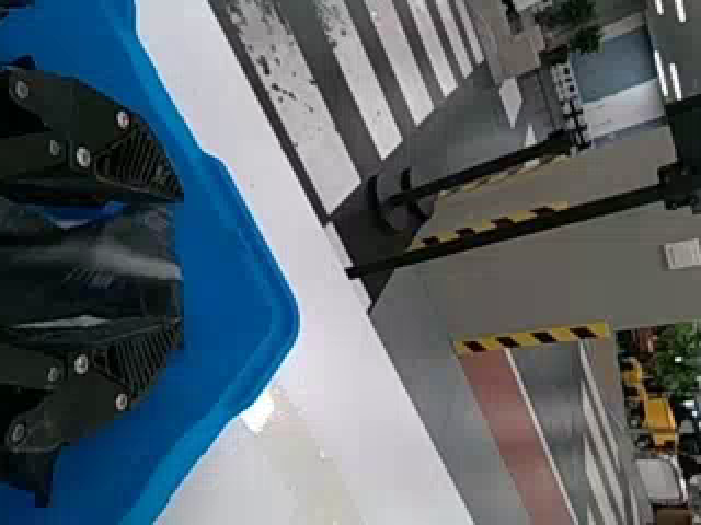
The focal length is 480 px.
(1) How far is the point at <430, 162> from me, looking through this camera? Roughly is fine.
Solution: From where the picture was taken, the point at <430, 162> is about 3.2 m away.
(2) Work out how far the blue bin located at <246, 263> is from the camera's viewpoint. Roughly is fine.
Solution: The depth of the blue bin located at <246, 263> is 0.3 m.
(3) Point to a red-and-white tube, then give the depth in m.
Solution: I don't see the red-and-white tube anywhere in the frame.
